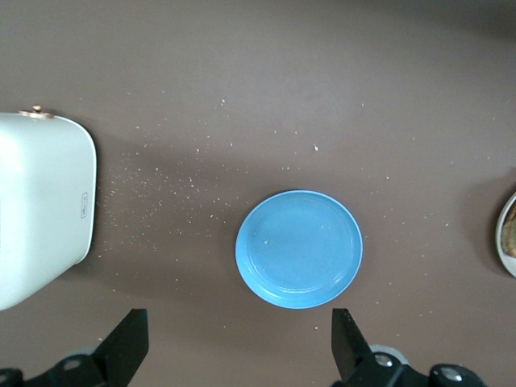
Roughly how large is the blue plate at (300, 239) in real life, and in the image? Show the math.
Actual span ≈ 19.7 cm
Opposite edges: (255, 293), (342, 206)
Apparent span = √((342 - 255)² + (293 - 206)²) = 123 px
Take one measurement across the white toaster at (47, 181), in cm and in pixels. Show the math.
Actual span ≈ 22.6 cm
Opposite edges: (47, 113), (47, 282)
Apparent span = 282 - 113 = 169 px
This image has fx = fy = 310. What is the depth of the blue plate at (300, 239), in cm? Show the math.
Depth = focal length · actual span / apparent span = 310 · 19.7 / 123 = 49.7 cm
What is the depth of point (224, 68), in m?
0.45
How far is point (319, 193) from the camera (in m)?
0.46
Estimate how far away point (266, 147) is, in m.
0.47
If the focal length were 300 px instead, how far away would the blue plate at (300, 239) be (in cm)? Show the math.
Depth = focal length · actual span / apparent span = 300 · 19.7 / 123 = 48.0 cm
